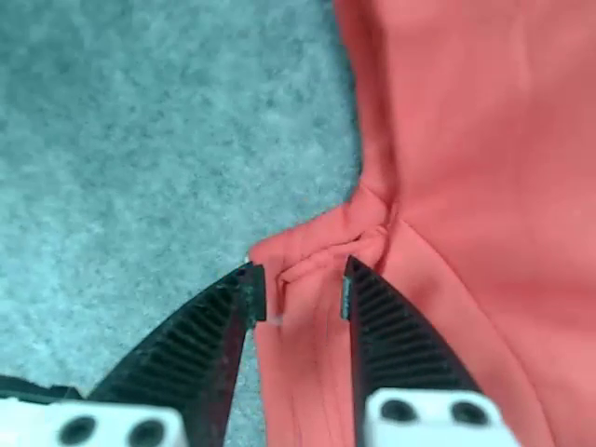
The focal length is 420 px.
<question>Report the depth value at the spot at 25,201. No need to be exact.</question>
<answer>13 centimetres.</answer>
<question>Report the depth value at the red cloth at pixel 466,140. No need to be exact.</question>
<answer>11 centimetres.</answer>
<question>Report the depth value at the spot at 86,424. No need to be exact.</question>
<answer>7 centimetres.</answer>
<question>Report the depth value at the spot at 557,179. No need to be exact.</question>
<answer>12 centimetres.</answer>
<question>Report the depth value at the spot at 428,336. No need to be exact.</question>
<answer>10 centimetres.</answer>
<question>Report the depth value at the spot at 401,229. No need to be exact.</question>
<answer>13 centimetres.</answer>
